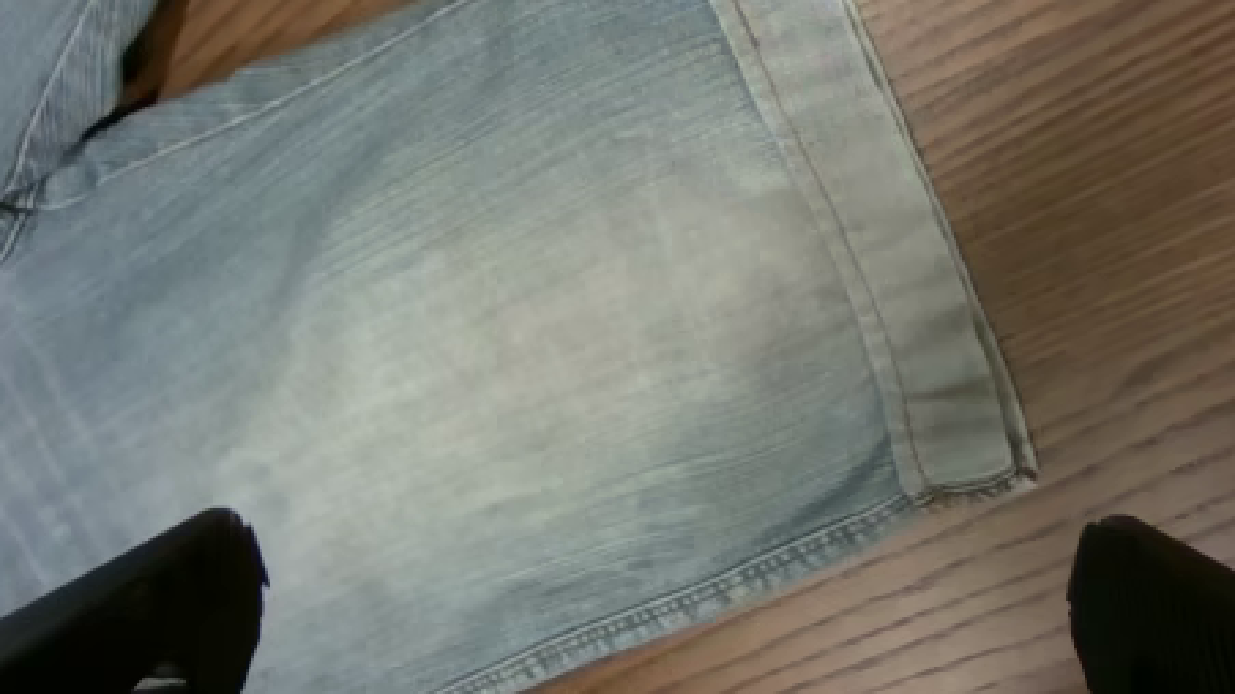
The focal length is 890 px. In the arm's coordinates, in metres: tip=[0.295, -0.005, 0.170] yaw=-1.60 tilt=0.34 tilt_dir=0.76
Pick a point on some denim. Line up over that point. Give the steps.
Denim: at (493, 296)
Where the gripper would land: (812, 244)
Gap right in the image ~ -0.105 m
Gap up in the image ~ -0.024 m
Image right, in the arm's axes = (cos(yaw), sin(yaw)) = (cos(-1.60), sin(-1.60)) = (-0.029, -1.000)
Image up, in the arm's axes = (-sin(yaw), cos(yaw)) = (1.000, -0.029)
Move = gap right * image right + gap up * image up = -0.105 * (-0.029, -1.000) + (-0.024) * (1.000, -0.029) = (-0.021, 0.106) m
Goal = tip + move = (0.295, -0.005) + (-0.021, 0.106) = (0.274, 0.101) m
Length of the move = sqrt((-0.021)**2 + 0.106**2) = 0.108 m
Lined up to begin with (within 0.02 m)? 0.108 >= 0.02, so no
